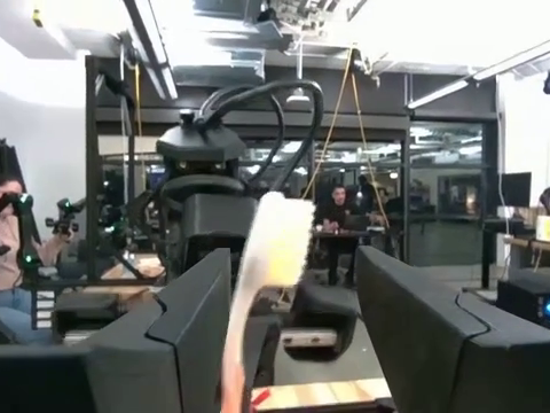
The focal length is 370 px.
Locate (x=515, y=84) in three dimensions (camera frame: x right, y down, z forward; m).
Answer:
(3.209, -1.633, 4.993)

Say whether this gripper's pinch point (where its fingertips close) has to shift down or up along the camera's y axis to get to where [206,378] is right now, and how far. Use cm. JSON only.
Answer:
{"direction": "down", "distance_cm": 1.8}

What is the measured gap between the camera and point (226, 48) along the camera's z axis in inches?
151.37

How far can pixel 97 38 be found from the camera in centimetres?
399.8

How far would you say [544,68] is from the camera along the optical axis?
185.12 inches

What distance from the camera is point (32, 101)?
145.81 inches

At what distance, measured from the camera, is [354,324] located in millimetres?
248

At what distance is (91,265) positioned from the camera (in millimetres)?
1715

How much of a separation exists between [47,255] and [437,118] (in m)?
4.974

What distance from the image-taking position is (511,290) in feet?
9.940

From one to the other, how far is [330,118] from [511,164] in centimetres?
243.3

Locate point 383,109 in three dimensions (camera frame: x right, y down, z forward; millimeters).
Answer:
(1460, -1312, 5050)

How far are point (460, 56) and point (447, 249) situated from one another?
249.7 cm

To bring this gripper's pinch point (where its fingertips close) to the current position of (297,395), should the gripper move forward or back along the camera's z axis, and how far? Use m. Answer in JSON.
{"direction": "forward", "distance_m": 0.640}

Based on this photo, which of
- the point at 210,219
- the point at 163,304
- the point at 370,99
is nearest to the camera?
the point at 163,304

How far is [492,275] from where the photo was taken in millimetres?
4067

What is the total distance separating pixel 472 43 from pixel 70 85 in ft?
14.278

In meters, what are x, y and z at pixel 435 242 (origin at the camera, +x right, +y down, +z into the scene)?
(2.216, 0.497, 5.180)

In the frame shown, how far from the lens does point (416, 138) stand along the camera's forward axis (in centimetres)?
513.3

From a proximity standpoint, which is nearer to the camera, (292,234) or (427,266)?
(292,234)

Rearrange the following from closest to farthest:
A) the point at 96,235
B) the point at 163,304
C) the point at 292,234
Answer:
the point at 163,304, the point at 292,234, the point at 96,235

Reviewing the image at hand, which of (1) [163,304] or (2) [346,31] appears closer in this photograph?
(1) [163,304]

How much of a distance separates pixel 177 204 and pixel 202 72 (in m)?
4.398

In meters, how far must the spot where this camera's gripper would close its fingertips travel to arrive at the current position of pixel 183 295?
0.044

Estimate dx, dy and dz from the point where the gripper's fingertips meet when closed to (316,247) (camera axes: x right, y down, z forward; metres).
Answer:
(0.517, 0.496, 4.635)

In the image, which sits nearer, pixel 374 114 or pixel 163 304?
pixel 163 304

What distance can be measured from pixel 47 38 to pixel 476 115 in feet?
17.502
